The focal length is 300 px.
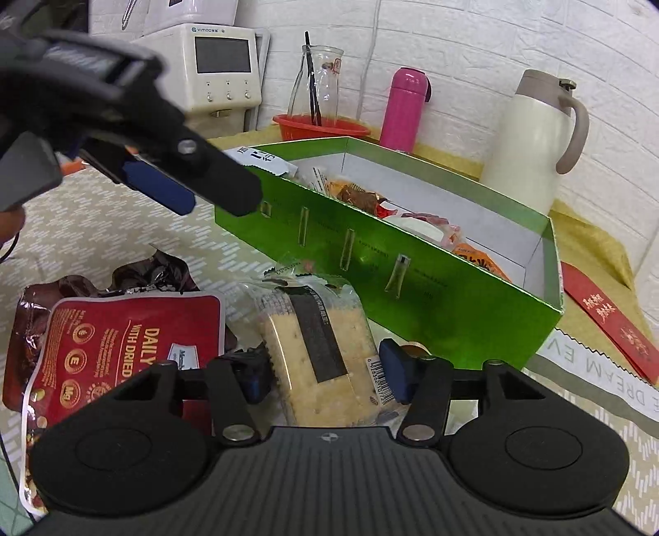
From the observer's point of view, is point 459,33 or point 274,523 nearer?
point 274,523

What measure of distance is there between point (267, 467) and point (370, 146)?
1.268ft

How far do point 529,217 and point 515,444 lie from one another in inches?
12.46

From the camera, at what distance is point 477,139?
495mm

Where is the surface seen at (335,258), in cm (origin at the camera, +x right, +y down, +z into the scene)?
(0.3, -0.6, 20.2)

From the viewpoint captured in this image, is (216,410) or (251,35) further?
(251,35)

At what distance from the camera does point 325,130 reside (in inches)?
18.70

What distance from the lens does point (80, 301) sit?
14.0 cm

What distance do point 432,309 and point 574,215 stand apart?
477 millimetres

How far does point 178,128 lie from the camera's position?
0.09 metres

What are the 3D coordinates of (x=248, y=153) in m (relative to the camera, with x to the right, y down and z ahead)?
(-0.066, -0.092, 0.231)

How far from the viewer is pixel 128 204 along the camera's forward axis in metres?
0.29

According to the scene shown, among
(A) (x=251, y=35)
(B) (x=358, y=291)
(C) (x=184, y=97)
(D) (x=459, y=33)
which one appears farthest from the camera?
(A) (x=251, y=35)

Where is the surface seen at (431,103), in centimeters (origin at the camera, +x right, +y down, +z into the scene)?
(19.6, -31.9, 51.4)

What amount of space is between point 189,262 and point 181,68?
55.5cm

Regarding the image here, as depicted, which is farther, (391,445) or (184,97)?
(184,97)

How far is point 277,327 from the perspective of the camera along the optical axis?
4.28 inches

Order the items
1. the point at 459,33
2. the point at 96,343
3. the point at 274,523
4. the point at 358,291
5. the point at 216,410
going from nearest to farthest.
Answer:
the point at 274,523, the point at 216,410, the point at 96,343, the point at 358,291, the point at 459,33

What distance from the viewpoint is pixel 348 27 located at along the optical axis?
0.52 metres

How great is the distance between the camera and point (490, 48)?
397 mm

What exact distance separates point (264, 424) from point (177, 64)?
0.72m

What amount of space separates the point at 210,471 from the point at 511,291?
148mm

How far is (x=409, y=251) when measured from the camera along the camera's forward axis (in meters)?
0.17
